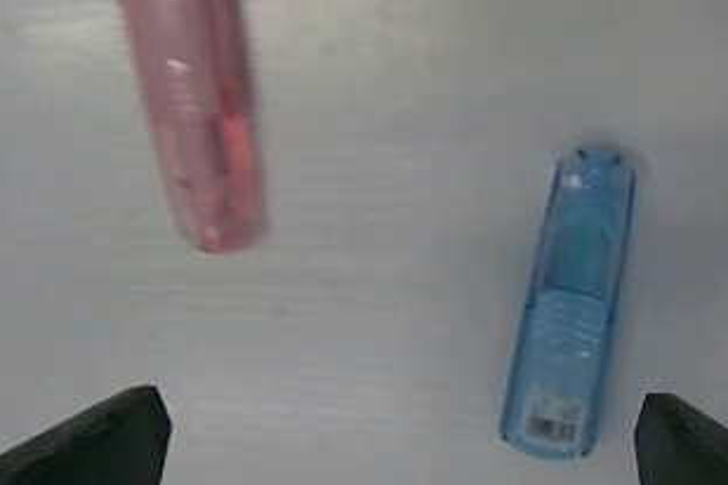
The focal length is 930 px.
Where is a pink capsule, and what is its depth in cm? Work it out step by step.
Location: (196, 90)
Edge pixels: (143, 101), (253, 75)
Size in the image = √((253 - 143)² + (101 - 75)²) = 113 px
Actual size ≈ 3.0 cm
Distance = focal length · actual size / size in the image = 930 · 3.0 / 113 = 24.7 cm
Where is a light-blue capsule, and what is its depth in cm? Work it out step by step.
Location: (571, 302)
Edge pixels: (542, 458), (601, 143)
Size in the image = √((601 - 542)² + (458 - 143)²) = 320 px
Actual size ≈ 8.6 cm
Distance = focal length · actual size / size in the image = 930 · 8.6 / 320 = 25.0 cm
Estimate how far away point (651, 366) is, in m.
0.254
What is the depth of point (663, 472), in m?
0.135
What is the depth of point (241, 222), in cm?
25.6
